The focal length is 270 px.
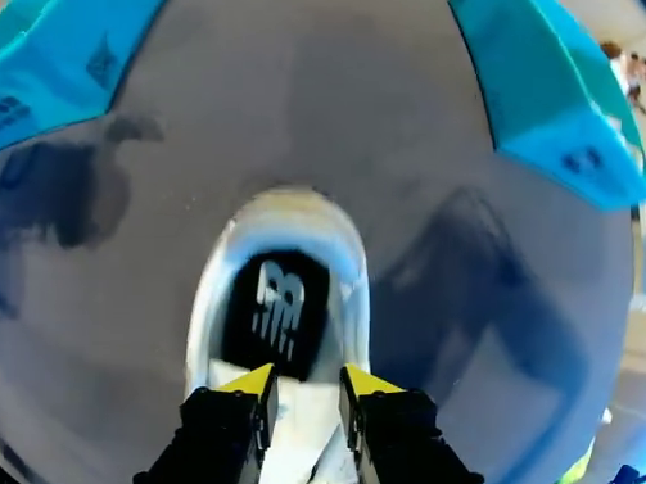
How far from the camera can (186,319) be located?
0.187m

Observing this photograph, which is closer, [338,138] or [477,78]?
[338,138]

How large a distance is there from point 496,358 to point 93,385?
1.380 feet

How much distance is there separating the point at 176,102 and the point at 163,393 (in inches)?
10.22

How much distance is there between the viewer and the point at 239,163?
0.663ft

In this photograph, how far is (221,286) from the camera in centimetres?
11.5

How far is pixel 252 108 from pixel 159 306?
18.1cm

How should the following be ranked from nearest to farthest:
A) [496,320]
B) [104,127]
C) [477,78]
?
1. [104,127]
2. [496,320]
3. [477,78]

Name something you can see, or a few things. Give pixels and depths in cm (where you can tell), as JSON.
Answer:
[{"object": "white tongue", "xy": [226, 375]}, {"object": "black insole", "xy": [283, 311], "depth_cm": 15.5}]

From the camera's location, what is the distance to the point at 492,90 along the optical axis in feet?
0.767

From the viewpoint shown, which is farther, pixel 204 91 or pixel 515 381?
pixel 515 381

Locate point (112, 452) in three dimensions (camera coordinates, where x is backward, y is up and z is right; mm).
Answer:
(-154, -221, -227)

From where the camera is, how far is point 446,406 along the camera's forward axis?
0.713ft

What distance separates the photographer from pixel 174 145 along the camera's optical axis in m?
0.194

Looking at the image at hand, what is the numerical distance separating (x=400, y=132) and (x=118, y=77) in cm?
29.0

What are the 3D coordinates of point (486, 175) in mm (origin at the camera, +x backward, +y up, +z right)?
(-242, 73, 171)

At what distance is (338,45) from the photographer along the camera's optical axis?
0.738 ft

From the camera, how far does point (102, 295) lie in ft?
0.570
